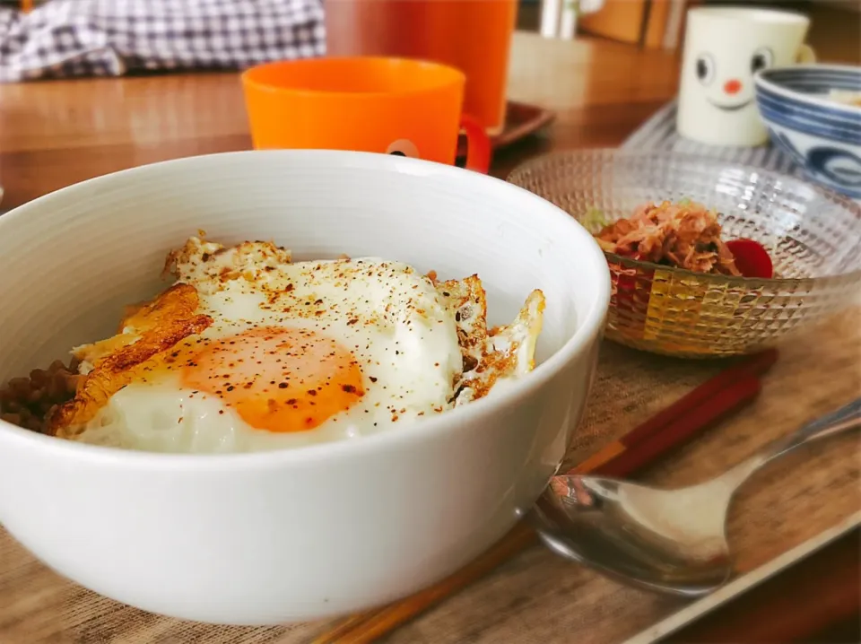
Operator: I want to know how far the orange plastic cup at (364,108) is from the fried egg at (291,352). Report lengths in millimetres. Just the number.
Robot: 98
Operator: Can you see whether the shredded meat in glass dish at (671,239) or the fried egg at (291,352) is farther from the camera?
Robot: shredded meat in glass dish
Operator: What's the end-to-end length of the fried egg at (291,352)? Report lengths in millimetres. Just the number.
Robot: 136
